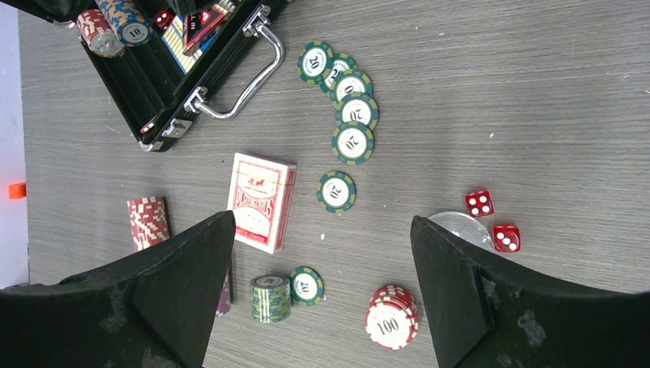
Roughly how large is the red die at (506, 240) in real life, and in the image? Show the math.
Physical span ≈ 2.0 cm
Edge pixels: (506, 225), (506, 251)
Apparent span = 251 − 225 = 26 px
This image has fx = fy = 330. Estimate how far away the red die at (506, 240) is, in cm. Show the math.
Depth = focal length × physical span / apparent span = 330 × 2.0 / 26 = 25.4 cm
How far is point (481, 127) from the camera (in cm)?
25.8
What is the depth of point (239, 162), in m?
0.342
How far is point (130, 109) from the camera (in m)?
0.401
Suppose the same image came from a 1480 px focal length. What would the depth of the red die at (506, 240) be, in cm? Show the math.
Depth = focal length × physical span / apparent span = 1480 × 2.0 / 26 = 113.8 cm
